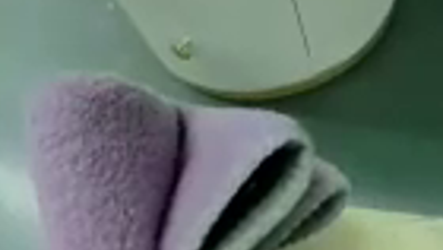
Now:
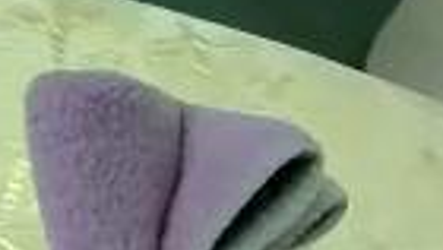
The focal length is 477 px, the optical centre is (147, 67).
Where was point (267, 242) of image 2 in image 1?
on the gripper
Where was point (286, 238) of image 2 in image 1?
on the gripper
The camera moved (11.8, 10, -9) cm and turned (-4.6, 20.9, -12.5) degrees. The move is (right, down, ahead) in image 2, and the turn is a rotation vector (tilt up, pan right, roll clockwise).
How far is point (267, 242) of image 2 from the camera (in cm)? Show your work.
Same point in image 1: it moves with the camera, so can't triangulate
Depth ~ 9.6 cm
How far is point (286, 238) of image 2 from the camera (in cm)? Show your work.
Same point in image 1: it moves with the camera, so can't triangulate
Depth ~ 9.9 cm
